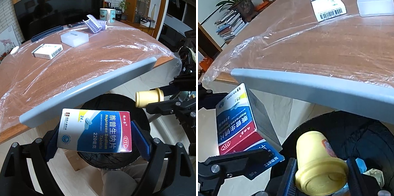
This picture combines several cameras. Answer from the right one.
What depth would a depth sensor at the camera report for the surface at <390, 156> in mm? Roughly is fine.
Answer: 255 millimetres
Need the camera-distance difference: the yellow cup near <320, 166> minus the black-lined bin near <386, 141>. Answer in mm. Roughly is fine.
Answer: -162 millimetres
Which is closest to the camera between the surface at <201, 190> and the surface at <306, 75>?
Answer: the surface at <201, 190>
